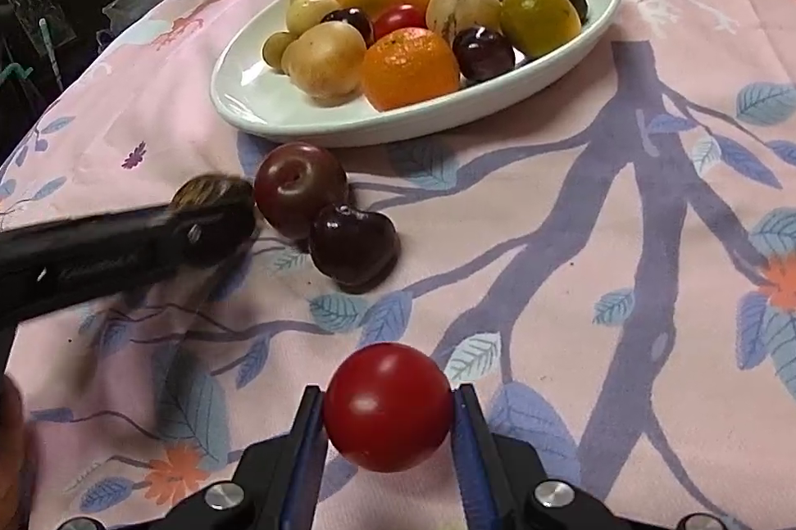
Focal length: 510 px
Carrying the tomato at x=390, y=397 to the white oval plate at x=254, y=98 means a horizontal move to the left in the frame.
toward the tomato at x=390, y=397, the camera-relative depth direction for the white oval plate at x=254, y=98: closer
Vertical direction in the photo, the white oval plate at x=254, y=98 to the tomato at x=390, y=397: down.
